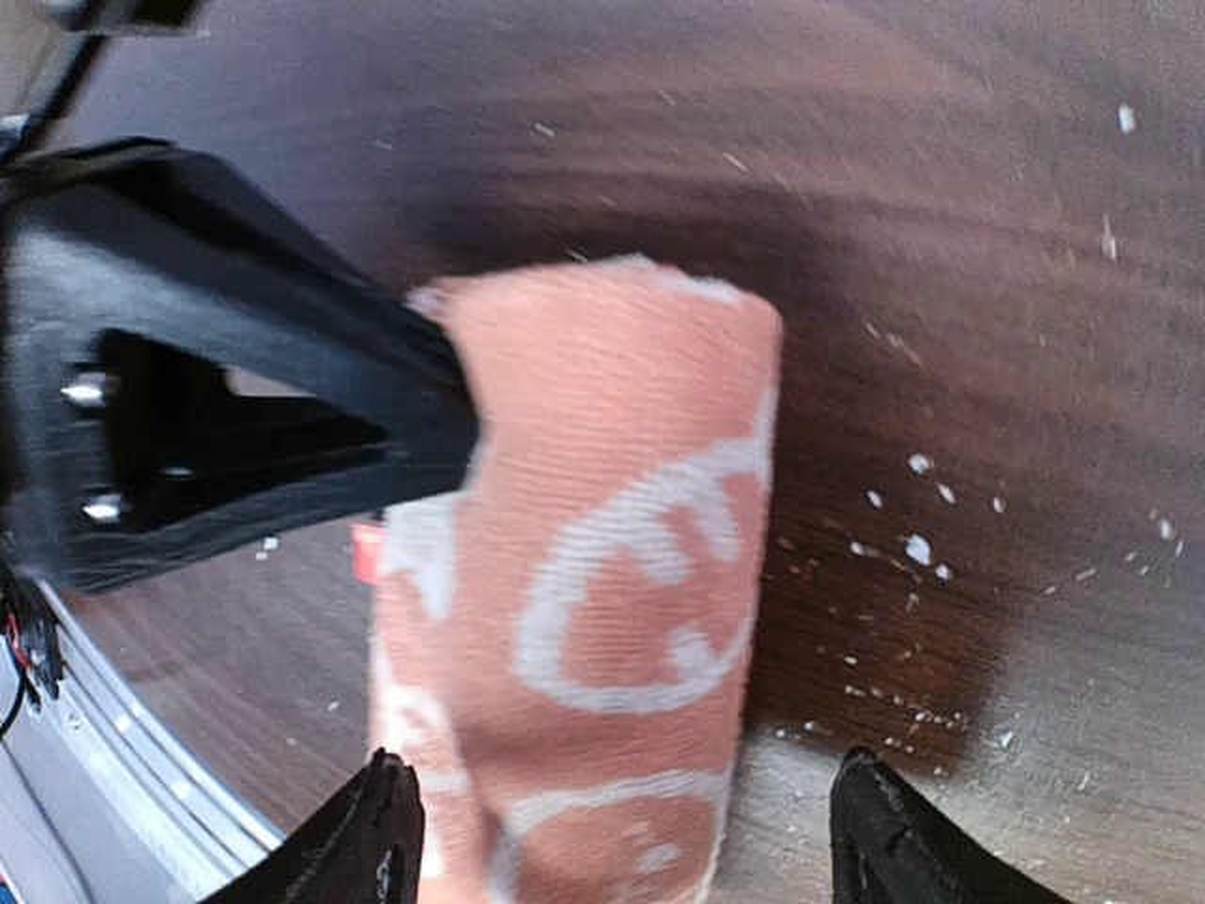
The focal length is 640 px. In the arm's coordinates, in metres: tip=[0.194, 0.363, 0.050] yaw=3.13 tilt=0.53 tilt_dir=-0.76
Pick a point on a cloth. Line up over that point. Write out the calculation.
Cloth: pixel (567, 601)
Spot straight below the gripper: (622, 790)
Error right in the picture: about -0.006 m
Error up in the picture: about 0.032 m
Picture right, in the arm's axes = (cos(yaw), sin(yaw)) = (cos(3.13), sin(3.13)) = (-1.000, 0.012)
Picture up, in the arm's axes = (-sin(yaw), cos(yaw)) = (-0.012, -1.000)
Move = error right * picture right + error up * picture up = -0.006 * (-1.000, 0.012) + 0.032 * (-0.012, -1.000) = (0.006, -0.032) m
Goal = tip + move = (0.194, 0.363) + (0.006, -0.032) = (0.200, 0.331) m
Distance to move = sqrt(0.006^2 + (-0.032)^2) = 0.033 m
Lined up before the move (within 0.02 m)? 0.033 >= 0.02, so no
